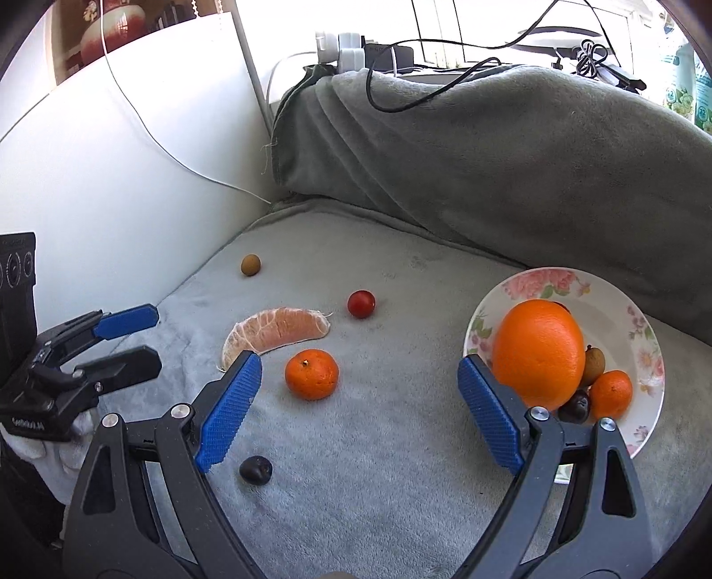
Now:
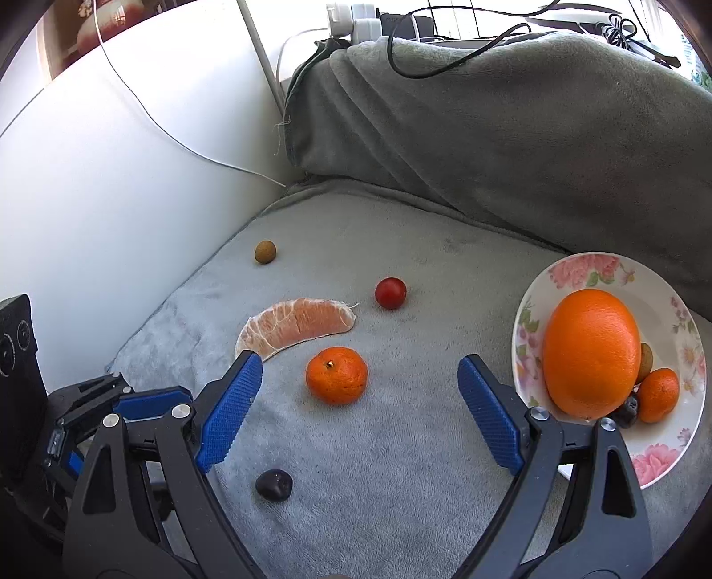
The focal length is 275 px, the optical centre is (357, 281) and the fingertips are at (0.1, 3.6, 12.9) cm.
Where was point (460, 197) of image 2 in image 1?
[428, 218]
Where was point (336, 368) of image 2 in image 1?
[311, 366]
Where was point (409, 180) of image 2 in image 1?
[383, 201]
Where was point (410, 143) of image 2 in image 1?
[384, 168]
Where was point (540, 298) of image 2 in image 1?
[493, 308]
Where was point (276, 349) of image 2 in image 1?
[259, 352]
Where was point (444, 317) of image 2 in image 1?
[408, 325]
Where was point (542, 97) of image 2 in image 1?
[501, 128]
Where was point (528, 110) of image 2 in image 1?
[489, 140]
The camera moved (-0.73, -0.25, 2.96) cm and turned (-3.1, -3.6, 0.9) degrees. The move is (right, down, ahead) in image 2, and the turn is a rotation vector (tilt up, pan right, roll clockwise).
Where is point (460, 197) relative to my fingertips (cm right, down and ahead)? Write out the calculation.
Same point in image 1: (428, 218)
Lens distortion: too large to triangulate
Depth ≈ 26.6 cm
Right of the camera ≈ 10.8 cm
Down from the camera ≈ -8.8 cm
From the fingertips = (right, down, depth) − fingertips = (10.8, -8.8, 26.6) − (0.1, 3.6, 12.9) = (10.7, -12.4, 13.7) cm
Is that point where the fingertips would close? no
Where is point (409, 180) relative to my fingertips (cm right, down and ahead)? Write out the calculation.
Same point in image 1: (383, 201)
Lens distortion: small
Without the rotation = (383, 201) rotated by (3.1, 3.6, -0.9) degrees = (400, 183)
Shift in x = 400 − 409 = -9 px, too small to triangulate
Depth ≈ 30.1 cm
Right of the camera ≈ 6.0 cm
Down from the camera ≈ -11.8 cm
From the fingertips = (right, down, depth) − fingertips = (6.0, -11.8, 30.1) − (0.1, 3.6, 12.9) = (5.9, -15.4, 17.2) cm
Is that point where the fingertips would close? no
